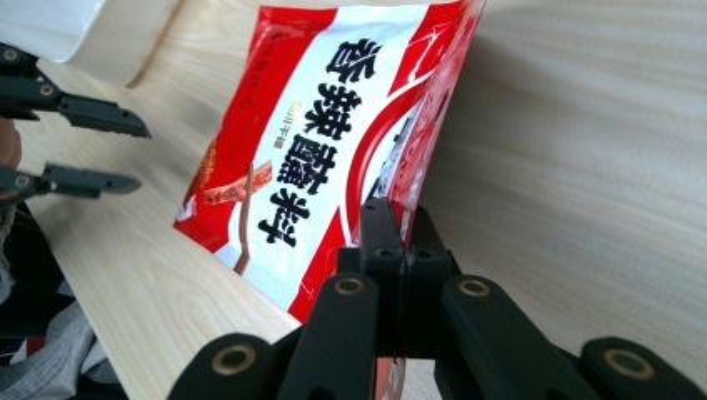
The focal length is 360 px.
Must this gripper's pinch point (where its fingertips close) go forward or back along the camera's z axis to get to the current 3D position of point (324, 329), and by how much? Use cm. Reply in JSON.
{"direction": "back", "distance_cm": 5.3}

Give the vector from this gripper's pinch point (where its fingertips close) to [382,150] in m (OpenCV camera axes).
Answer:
(0.005, -0.029, 0.055)

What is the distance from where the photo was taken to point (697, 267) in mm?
108

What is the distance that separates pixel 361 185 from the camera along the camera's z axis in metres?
0.169

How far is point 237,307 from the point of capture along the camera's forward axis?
0.645 feet

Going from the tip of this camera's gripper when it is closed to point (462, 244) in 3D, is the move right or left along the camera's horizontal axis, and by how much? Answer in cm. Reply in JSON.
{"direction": "right", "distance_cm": 3.5}

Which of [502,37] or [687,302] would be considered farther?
[502,37]

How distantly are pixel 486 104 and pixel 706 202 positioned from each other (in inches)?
3.12

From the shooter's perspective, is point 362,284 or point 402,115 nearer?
point 362,284

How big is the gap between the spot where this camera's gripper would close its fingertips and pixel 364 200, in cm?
5.5

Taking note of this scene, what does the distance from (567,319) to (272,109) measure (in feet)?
0.542

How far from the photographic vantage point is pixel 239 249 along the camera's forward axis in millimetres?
195

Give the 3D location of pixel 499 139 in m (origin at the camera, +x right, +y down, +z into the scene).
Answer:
(0.060, -0.025, 0.148)

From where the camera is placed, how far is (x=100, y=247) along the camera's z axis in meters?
0.288

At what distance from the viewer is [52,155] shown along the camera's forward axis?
0.384 metres

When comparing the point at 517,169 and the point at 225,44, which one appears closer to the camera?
the point at 517,169

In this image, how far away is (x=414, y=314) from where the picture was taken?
7.8 cm

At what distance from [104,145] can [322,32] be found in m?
0.251

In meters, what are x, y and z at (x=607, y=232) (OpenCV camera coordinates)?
(0.086, 0.011, 0.121)

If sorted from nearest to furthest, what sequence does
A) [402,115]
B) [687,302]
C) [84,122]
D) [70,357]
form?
[687,302], [402,115], [84,122], [70,357]

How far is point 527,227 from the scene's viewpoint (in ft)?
0.440

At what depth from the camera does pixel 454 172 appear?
15.4 cm

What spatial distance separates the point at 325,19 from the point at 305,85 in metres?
0.046

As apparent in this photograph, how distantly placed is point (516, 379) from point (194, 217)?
202 mm

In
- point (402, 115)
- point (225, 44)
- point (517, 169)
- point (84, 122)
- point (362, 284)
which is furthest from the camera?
point (225, 44)

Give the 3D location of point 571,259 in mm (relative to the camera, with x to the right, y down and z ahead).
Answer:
(75, 21, 125)

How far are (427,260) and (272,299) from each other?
12.6 cm
